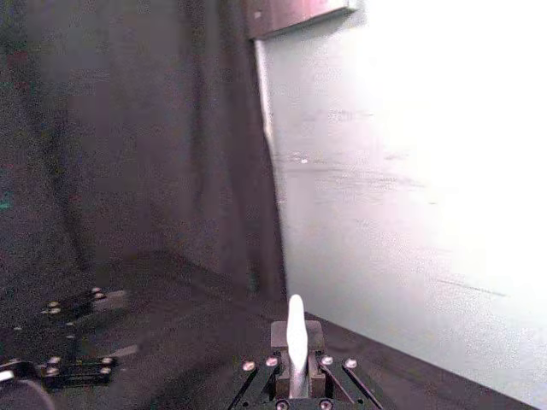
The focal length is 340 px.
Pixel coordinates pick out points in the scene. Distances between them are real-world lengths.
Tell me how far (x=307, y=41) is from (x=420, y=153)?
1.079ft

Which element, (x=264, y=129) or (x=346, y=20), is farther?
(x=264, y=129)

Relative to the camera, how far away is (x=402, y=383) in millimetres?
389

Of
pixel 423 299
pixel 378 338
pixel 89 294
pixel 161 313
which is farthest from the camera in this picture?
pixel 378 338

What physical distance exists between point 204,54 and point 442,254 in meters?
0.650

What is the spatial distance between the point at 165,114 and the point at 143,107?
0.048m

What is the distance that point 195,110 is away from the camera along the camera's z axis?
0.763 metres

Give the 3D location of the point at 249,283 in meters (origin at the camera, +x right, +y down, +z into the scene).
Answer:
(-0.067, 0.218, 0.942)

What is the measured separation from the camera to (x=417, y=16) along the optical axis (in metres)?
0.555

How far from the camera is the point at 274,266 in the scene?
0.924 meters

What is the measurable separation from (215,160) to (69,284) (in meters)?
0.405

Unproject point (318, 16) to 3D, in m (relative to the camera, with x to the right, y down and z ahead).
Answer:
(0.087, -0.362, 0.641)

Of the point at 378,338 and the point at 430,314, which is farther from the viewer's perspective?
the point at 378,338

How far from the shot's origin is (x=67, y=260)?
69.3cm

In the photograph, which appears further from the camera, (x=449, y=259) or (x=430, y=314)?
(x=430, y=314)

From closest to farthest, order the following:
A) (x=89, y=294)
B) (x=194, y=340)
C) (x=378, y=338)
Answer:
(x=89, y=294) < (x=194, y=340) < (x=378, y=338)

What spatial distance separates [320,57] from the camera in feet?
2.280

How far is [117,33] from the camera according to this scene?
659 millimetres

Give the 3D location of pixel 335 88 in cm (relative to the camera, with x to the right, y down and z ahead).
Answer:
(12.9, -24.1, 69.2)

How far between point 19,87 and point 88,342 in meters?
0.457

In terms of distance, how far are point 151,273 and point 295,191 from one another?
389mm

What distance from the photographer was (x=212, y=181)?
82.4 centimetres

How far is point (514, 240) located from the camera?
1.843 feet
